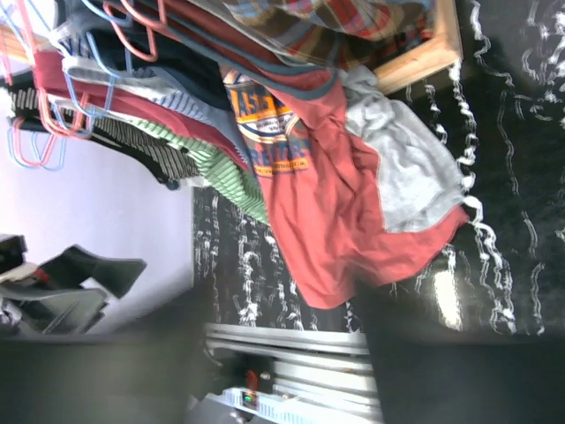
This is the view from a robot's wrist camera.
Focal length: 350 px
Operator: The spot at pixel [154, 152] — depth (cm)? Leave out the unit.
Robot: 58.3
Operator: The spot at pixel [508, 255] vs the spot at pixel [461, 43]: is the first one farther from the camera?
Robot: nope
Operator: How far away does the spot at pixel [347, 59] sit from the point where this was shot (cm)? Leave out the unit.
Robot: 44.4
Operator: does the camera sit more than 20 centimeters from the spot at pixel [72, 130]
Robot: yep
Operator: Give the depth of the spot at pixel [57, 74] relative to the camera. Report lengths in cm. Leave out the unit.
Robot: 38.4
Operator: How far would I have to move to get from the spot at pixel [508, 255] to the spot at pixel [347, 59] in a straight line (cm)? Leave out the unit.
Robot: 31.2
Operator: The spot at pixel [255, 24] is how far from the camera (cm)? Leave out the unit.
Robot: 27.6
